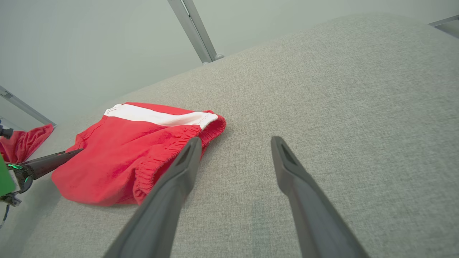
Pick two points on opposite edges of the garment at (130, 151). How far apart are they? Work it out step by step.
True size ≈ 18.0 cm
Edge pixels: (70, 199), (183, 109)
Apparent size = sqrt((183 - 70)^2 + (199 - 109)^2) = 144 px
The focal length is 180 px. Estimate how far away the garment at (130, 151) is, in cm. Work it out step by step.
Depth = focal length * true size / apparent size = 180 * 18.0 / 144 = 22.5 cm
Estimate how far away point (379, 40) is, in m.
0.23
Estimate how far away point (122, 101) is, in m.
0.41
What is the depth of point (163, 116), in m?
0.22
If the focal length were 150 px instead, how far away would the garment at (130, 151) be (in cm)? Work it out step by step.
Depth = focal length * true size / apparent size = 150 * 18.0 / 144 = 18.8 cm
